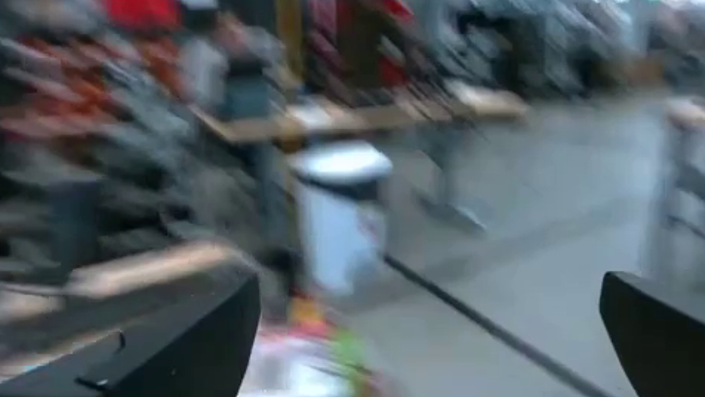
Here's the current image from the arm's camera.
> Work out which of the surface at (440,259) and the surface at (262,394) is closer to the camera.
surface at (262,394)
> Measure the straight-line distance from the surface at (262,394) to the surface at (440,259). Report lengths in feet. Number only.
7.5
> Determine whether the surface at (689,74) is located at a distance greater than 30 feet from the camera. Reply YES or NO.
NO
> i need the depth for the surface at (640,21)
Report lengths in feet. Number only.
14.9
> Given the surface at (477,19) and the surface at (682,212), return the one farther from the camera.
surface at (477,19)
